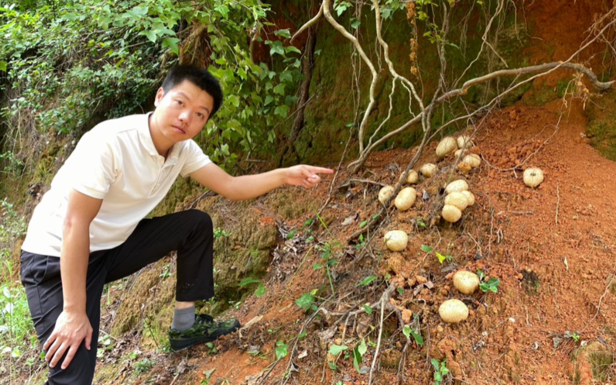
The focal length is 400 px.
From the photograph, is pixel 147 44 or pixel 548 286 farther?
pixel 147 44

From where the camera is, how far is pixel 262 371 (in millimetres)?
2436

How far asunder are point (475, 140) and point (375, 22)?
4.71 feet

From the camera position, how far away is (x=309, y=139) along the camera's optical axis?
171 inches

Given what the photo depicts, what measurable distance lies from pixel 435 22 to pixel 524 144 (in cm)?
143

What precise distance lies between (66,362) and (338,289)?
158cm

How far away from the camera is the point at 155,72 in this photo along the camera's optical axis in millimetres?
5555

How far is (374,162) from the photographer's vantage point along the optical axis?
3695 millimetres

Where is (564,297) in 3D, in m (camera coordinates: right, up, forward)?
(1.38, -0.56, 2.17)

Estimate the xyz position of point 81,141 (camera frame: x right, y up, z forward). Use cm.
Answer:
(-124, 28, 221)

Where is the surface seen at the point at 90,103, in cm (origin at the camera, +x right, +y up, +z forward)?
(-321, 131, 594)

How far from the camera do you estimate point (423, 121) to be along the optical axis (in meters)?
3.03

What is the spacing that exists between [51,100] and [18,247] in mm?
2491

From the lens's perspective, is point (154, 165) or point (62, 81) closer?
point (154, 165)

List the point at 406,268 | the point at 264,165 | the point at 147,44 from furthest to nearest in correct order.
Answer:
the point at 147,44
the point at 264,165
the point at 406,268

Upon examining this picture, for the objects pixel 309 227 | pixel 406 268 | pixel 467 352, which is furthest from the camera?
pixel 309 227

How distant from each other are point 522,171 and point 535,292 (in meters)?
0.93

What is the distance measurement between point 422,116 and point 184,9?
1.93 meters

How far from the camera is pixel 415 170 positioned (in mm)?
3211

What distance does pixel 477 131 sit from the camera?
10.5 feet

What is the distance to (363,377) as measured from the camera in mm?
2135

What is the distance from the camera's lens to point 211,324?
286 cm

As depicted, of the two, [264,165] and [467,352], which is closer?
[467,352]
